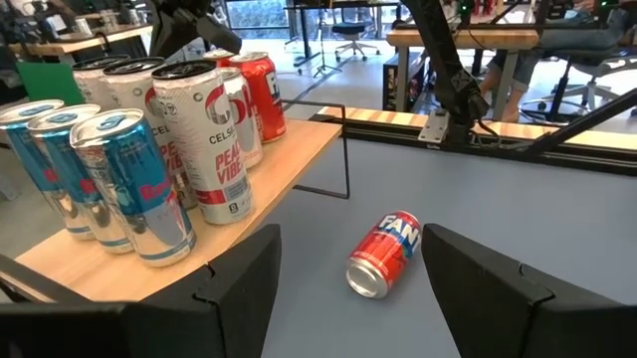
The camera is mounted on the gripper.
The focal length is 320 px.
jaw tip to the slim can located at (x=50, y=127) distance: 25.0 centimeters
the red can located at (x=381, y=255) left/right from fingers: right by 6.2 centimeters
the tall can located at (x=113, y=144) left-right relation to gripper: left
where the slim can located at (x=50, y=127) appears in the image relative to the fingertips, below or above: above
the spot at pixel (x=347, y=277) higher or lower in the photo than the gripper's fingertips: lower
